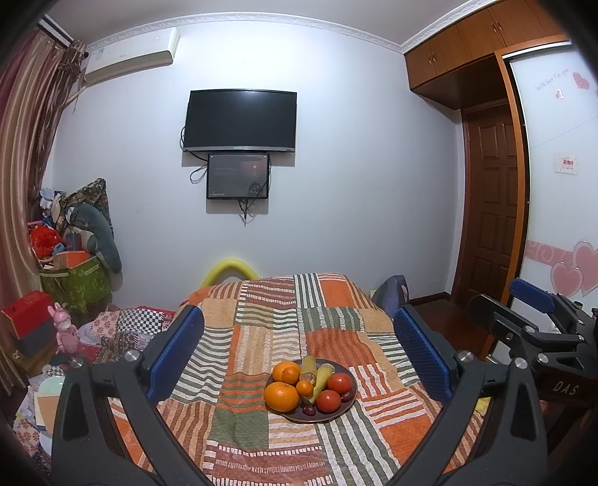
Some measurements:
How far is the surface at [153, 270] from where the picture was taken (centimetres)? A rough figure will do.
138 centimetres

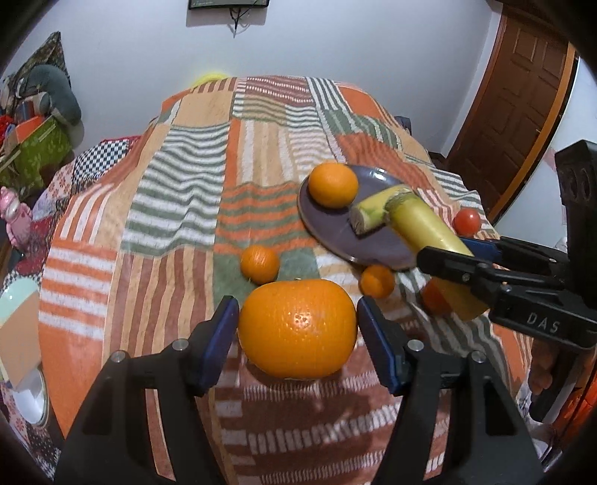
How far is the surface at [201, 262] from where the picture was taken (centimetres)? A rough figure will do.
20 centimetres

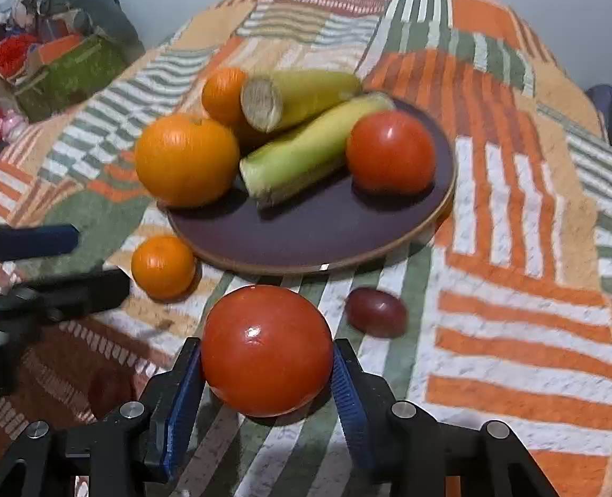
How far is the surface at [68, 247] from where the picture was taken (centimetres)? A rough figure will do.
15 centimetres

